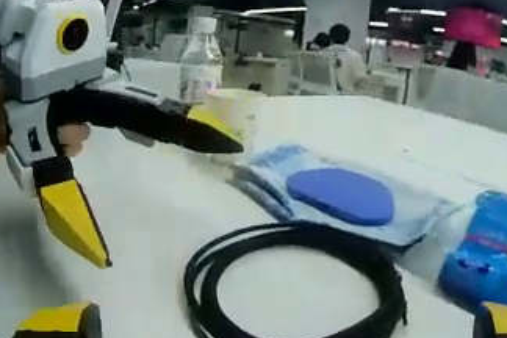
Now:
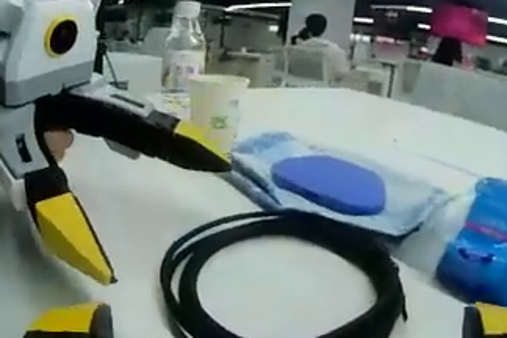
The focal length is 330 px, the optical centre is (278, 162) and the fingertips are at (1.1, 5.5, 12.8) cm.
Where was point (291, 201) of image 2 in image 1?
[304, 212]
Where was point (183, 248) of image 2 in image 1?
[205, 256]
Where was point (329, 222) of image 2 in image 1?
[338, 233]
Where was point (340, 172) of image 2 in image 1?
[350, 184]
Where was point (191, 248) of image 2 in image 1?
[212, 256]
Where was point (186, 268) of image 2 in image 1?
[208, 274]
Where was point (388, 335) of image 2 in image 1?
out of view
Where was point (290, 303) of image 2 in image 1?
[303, 307]
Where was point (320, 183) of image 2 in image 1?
[331, 195]
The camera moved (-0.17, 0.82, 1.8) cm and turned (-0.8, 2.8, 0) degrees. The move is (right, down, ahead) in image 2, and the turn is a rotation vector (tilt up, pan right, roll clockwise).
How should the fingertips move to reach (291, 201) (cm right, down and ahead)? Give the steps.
Same point in image 1: (304, 212)
Lens distortion: small
Without the rotation = (304, 212) rotated by (0.8, -2.8, 0) degrees = (288, 207)
Disparity in y = 207 - 201 = 6 px, too small to triangulate
Depth by eye ≈ 27.2 cm
Right of the camera = (x - centre x) * depth / focal length = (291 - 278) * 27.2 / 330 = 1.1 cm
Down from the camera = (y - centre y) * depth / focal length = (201 - 162) * 27.2 / 330 = 3.2 cm
From the fingertips = (right, down, depth) - fingertips = (1.1, 3.2, 27.2) - (1.1, 5.5, 12.8) = (0.0, -2.3, 14.4) cm
Between the fingers? no
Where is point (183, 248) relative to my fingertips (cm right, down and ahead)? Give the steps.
Same point in image 1: (205, 256)
Lens distortion: small
Without the rotation = (205, 256) rotated by (0.8, -2.8, 0) degrees = (188, 252)
Disparity in x = 188 - 183 = 5 px, too small to triangulate
Depth by eye ≈ 19.5 cm
Right of the camera ≈ -5.9 cm
Down from the camera ≈ 5.3 cm
From the fingertips = (right, down, depth) - fingertips = (-5.9, 5.3, 19.5) - (1.1, 5.5, 12.8) = (-7.0, -0.2, 6.7) cm
Between the fingers? no
